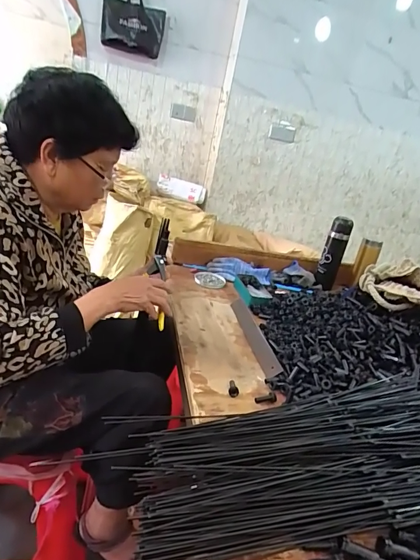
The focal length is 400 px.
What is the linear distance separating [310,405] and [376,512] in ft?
0.644

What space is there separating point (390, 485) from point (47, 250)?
2.227 feet

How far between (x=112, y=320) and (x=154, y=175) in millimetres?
1938

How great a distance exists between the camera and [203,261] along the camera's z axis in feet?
3.967

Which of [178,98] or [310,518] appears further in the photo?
[178,98]

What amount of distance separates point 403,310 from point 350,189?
72.11 inches

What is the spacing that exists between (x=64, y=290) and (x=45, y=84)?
37.5 centimetres

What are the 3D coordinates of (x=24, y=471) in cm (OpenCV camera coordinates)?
(-38.6, 39.7, 82.2)

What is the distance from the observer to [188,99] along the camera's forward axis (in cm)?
267.4

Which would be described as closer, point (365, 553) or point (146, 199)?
point (365, 553)

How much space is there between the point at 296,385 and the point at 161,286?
0.333m

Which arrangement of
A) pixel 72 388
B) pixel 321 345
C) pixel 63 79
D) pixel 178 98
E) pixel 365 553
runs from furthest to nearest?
pixel 178 98, pixel 321 345, pixel 72 388, pixel 63 79, pixel 365 553

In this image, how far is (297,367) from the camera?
769 millimetres

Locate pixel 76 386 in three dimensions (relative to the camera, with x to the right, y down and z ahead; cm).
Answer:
(-25.8, 20.5, 76.3)

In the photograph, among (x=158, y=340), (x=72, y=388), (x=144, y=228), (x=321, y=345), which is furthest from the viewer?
(x=144, y=228)

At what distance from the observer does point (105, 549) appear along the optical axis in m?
0.872

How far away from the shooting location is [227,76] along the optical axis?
258.9 centimetres

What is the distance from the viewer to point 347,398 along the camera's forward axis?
26.96 inches

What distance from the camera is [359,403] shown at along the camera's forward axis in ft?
2.186

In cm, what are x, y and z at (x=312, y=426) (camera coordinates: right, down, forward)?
(15.6, 22.3, 60.4)

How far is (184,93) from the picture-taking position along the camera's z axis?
262.9cm

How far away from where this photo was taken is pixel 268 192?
2.675 metres

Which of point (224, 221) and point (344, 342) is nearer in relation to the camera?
point (344, 342)
